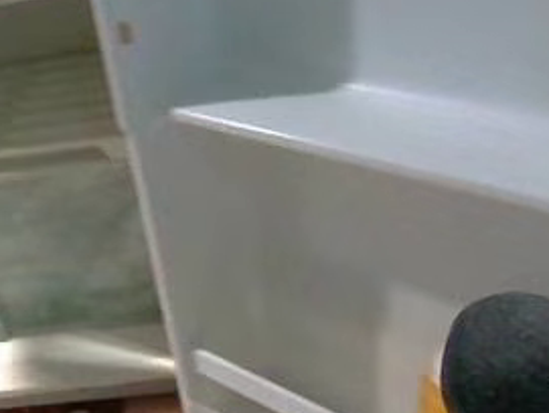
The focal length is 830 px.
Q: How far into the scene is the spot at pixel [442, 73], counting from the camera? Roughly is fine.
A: Roughly 46 cm.
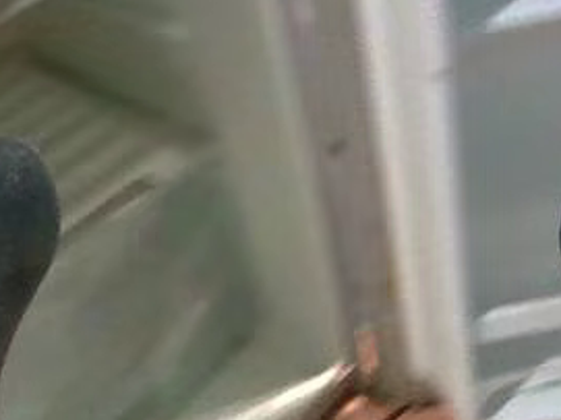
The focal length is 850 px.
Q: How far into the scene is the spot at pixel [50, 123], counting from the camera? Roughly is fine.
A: Roughly 67 cm.
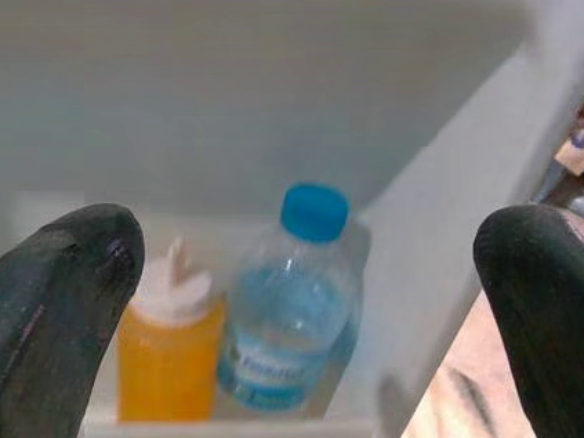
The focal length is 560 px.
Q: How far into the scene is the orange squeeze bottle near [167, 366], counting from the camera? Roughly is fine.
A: Roughly 24 cm.
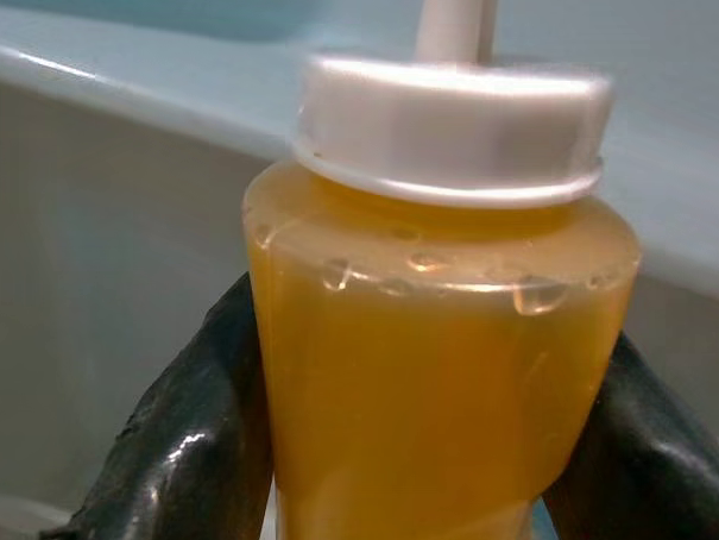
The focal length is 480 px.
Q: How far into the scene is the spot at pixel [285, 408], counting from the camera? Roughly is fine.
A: Roughly 6 cm.
